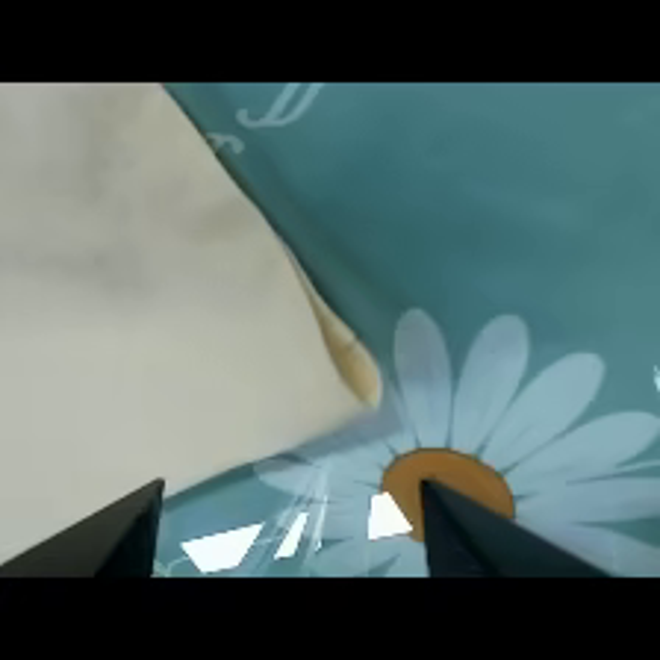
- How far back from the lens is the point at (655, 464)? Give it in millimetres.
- 184 mm from the camera.
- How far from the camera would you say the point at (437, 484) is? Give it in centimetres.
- 18.9 cm.
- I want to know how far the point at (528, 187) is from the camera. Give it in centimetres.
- 15.8 cm or so.
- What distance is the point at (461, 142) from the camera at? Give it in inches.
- The point at (461, 142) sits about 6.2 in away.
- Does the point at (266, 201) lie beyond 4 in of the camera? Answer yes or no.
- Yes
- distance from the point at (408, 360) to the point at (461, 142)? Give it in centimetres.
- approx 6.3 cm
